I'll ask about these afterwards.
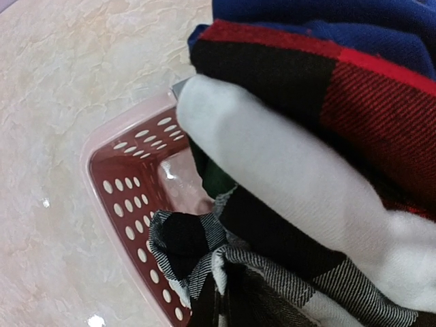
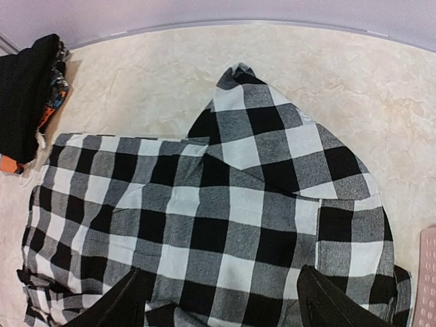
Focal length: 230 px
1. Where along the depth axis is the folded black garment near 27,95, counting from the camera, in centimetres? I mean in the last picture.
About 29.9 centimeters
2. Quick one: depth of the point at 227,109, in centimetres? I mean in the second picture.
About 26.5 centimeters
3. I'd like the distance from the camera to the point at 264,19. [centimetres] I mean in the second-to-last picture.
About 6.6 centimeters
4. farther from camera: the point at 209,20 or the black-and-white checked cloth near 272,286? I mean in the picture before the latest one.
The point at 209,20
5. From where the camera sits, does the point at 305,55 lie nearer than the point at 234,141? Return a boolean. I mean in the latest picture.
False
